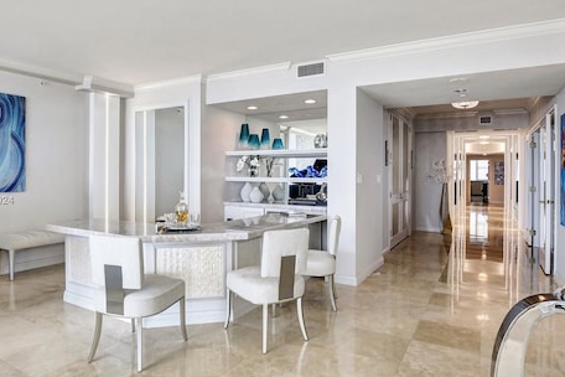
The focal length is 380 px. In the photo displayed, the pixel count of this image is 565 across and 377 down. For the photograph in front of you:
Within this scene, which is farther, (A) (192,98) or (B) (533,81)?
(A) (192,98)

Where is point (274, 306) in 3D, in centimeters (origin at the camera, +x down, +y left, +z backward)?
(120, 9, -385)

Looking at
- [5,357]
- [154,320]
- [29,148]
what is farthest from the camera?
[29,148]

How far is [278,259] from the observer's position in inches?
117

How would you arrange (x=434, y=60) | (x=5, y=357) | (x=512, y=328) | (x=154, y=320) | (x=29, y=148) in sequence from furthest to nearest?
(x=29, y=148), (x=434, y=60), (x=154, y=320), (x=5, y=357), (x=512, y=328)

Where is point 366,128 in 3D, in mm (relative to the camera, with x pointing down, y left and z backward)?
(-793, -1095, -5256)

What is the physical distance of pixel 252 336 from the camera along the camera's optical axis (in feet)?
10.5

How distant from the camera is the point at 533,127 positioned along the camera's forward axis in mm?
7901

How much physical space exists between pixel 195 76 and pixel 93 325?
376 cm

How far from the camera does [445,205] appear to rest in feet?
31.0

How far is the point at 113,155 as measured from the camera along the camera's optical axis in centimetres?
619

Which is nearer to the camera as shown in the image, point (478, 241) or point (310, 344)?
point (310, 344)

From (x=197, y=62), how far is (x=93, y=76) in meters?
1.83

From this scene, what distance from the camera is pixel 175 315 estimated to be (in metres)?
3.43

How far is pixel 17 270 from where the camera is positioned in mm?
5082

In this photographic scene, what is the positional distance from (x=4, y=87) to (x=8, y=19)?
1861mm

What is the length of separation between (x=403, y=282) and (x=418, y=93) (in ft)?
8.04

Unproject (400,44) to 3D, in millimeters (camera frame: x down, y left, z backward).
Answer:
(-1593, -1293, -4436)

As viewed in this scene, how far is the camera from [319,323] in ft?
11.6

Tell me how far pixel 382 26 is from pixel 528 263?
4485mm

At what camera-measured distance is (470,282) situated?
5.04m

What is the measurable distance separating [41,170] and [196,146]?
232 cm

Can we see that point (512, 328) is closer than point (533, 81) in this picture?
Yes
